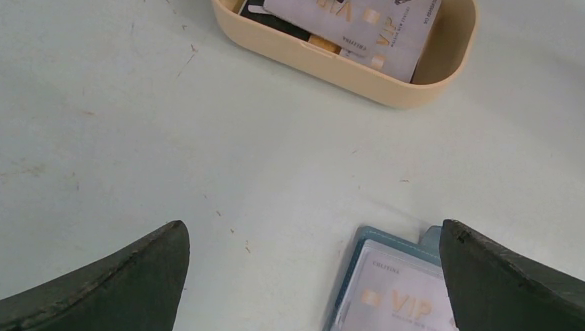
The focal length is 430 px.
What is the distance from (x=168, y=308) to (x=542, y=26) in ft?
1.20

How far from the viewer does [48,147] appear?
0.30m

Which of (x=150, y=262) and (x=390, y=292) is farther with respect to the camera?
(x=390, y=292)

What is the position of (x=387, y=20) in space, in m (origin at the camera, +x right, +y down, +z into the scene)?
(0.070, -0.107, 0.315)

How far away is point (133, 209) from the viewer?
29.3 centimetres

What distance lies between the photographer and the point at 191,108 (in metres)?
0.32

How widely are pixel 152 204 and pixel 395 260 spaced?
0.17m

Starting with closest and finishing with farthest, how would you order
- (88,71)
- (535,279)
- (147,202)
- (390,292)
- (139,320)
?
1. (535,279)
2. (139,320)
3. (390,292)
4. (147,202)
5. (88,71)

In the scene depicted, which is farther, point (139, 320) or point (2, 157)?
point (2, 157)

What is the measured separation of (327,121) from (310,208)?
0.07 m

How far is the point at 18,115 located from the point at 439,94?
294 millimetres

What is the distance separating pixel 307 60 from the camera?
0.30 meters

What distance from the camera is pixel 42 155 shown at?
0.993ft

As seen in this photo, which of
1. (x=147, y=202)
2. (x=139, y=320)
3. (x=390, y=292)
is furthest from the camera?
(x=147, y=202)

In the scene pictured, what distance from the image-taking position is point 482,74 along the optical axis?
33.3cm

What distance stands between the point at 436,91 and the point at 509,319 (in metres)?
0.21

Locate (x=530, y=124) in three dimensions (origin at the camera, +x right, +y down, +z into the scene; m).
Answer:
(0.184, -0.032, 0.321)

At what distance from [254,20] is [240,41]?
0.062 ft

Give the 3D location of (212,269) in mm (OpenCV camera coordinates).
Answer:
(-52, 68, 283)

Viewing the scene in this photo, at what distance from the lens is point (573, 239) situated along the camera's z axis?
296mm

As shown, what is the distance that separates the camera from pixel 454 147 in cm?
31.4

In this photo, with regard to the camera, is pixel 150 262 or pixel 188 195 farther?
pixel 188 195

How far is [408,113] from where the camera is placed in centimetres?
32.0
